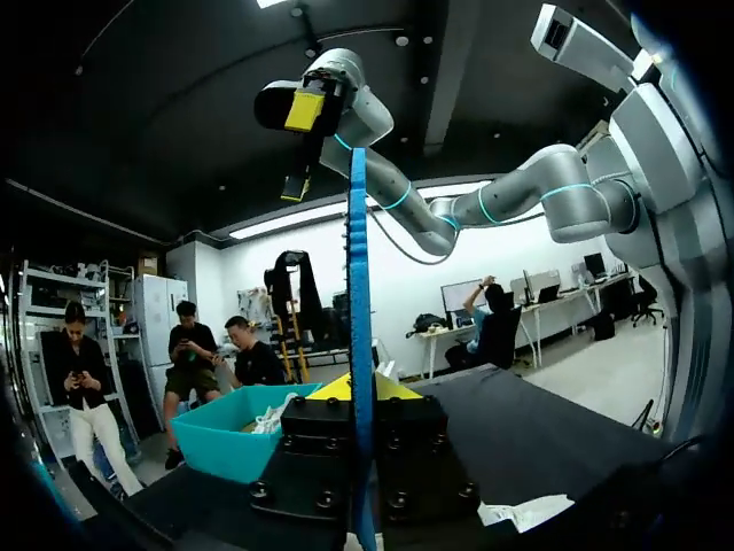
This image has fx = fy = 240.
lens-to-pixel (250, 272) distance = 3.5 m.
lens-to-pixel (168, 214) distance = 2.7 m.
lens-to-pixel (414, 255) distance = 3.3 m.
